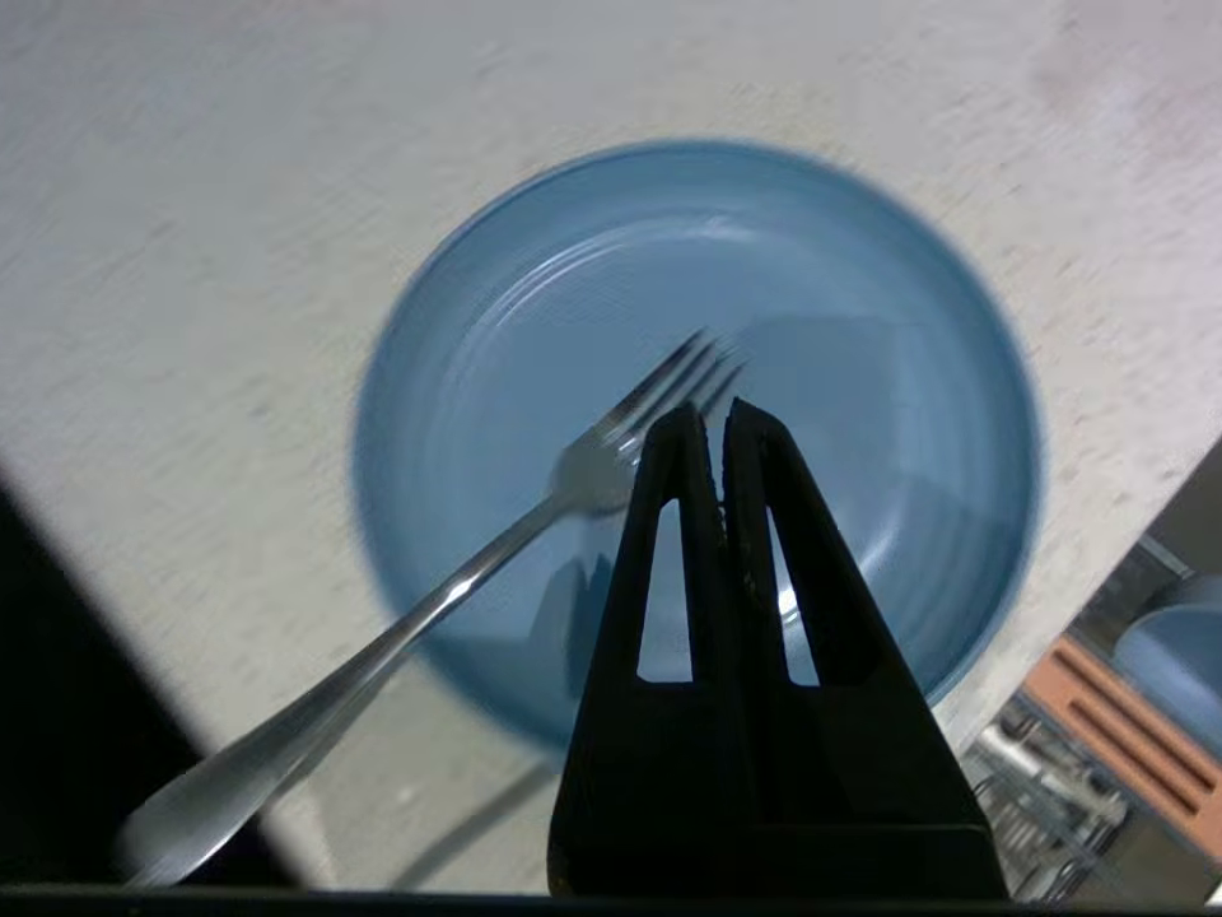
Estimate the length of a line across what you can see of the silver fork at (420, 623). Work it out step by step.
True span ≈ 23.2 cm
Edge pixels: (128, 872), (730, 359)
Span in the image = √((730 − 128)² + (872 − 359)²) = 791 px
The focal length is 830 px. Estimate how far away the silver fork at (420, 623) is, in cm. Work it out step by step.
Distance from the camera = focal length × true span / span in the image = 830 × 23.2 / 791 = 24.3 cm
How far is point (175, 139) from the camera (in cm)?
32.3
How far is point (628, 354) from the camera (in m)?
0.272
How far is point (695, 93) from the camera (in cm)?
30.4
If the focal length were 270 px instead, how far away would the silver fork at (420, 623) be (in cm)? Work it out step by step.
Distance from the camera = focal length × true span / span in the image = 270 × 23.2 / 791 = 7.9 cm
